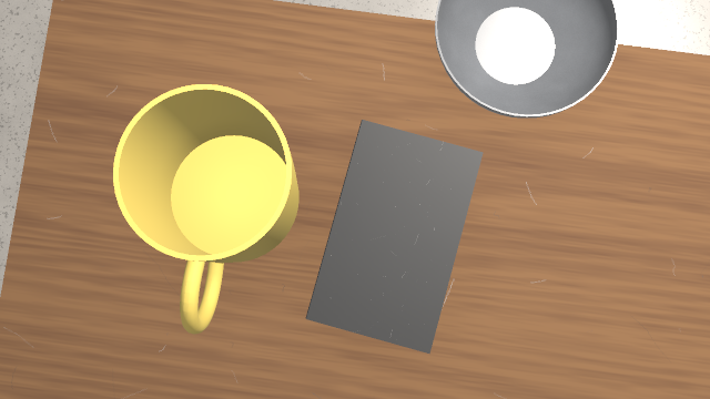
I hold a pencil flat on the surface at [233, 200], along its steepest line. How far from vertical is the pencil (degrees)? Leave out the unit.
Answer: 90
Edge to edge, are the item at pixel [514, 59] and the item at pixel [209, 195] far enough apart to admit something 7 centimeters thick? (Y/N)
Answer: Y
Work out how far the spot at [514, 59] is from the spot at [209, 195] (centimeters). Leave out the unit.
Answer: 23
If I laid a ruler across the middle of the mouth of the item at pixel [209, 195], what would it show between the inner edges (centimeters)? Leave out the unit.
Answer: 9
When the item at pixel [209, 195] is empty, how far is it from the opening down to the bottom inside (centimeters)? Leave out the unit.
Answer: 11
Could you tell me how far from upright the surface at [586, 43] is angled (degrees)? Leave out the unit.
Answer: 44
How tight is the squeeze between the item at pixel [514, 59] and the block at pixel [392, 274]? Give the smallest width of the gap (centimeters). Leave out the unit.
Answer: 4
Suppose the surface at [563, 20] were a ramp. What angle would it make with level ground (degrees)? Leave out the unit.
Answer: 35
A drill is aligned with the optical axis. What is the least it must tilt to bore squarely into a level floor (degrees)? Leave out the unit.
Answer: 7
